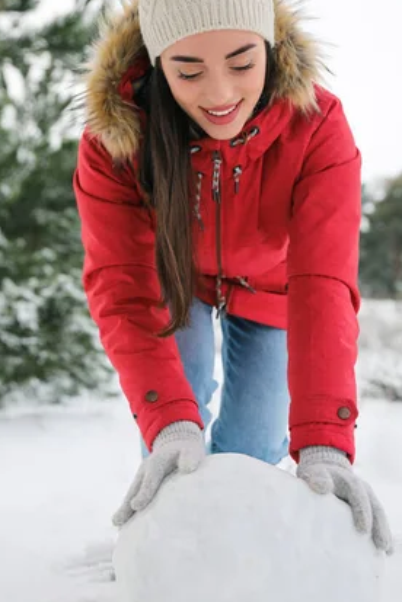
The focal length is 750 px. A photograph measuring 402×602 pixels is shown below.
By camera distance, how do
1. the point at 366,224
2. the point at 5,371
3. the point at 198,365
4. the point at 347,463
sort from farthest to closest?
the point at 366,224 > the point at 5,371 > the point at 198,365 > the point at 347,463

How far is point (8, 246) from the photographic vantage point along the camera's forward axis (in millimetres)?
3616

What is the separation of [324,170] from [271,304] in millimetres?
503

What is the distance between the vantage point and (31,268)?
3.66m

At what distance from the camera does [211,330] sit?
2.02m

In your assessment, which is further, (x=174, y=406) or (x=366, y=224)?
(x=366, y=224)

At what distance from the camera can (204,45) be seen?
1.41 m

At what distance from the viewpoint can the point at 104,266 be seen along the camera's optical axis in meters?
1.65

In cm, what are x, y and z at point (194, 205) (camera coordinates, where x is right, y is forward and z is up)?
(-1, 168, 21)

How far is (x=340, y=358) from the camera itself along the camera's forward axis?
1.47 metres

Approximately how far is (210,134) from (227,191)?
0.58 feet

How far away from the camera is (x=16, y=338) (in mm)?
3694

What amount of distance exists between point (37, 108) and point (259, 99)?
9.16 ft

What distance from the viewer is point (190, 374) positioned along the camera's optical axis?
6.42ft

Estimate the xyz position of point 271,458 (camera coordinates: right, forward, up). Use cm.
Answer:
(21, 219, -46)

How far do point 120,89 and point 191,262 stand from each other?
15.8 inches

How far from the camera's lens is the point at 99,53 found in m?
1.64

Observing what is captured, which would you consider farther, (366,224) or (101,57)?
(366,224)

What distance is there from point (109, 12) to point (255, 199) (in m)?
0.56

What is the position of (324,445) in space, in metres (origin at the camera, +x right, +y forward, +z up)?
(0.23, 1.40, -0.27)

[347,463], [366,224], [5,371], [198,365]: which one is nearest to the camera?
[347,463]

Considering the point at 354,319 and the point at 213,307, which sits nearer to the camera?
the point at 354,319

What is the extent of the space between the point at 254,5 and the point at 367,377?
380 centimetres
